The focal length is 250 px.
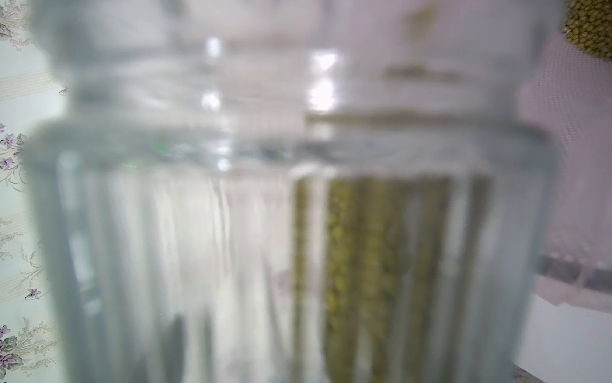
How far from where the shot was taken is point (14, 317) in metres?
0.456

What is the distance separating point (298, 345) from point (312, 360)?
0.244 meters

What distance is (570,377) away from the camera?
15.43 inches

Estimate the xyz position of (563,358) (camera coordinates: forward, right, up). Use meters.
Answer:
(0.390, 0.368, -0.223)

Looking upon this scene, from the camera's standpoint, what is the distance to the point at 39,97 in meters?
0.453

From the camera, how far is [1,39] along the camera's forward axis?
0.427m

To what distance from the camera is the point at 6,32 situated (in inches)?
16.90

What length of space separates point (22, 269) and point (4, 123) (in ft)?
0.877

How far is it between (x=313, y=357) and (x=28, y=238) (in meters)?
0.674

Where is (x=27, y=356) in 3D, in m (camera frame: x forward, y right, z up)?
(0.465, -0.547, -0.302)

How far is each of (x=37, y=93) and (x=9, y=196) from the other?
19.7 cm

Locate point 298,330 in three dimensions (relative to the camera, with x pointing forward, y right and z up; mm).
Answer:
(252, -8, -129)

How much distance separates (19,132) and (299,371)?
2.131ft

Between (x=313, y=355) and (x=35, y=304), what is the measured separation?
68.7cm

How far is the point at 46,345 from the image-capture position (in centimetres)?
47.4

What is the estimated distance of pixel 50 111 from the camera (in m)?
0.460

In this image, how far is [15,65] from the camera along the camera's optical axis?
1.436 feet

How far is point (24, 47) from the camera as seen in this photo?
440mm
